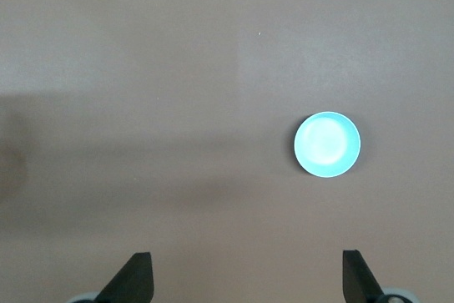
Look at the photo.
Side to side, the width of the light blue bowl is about five inches.
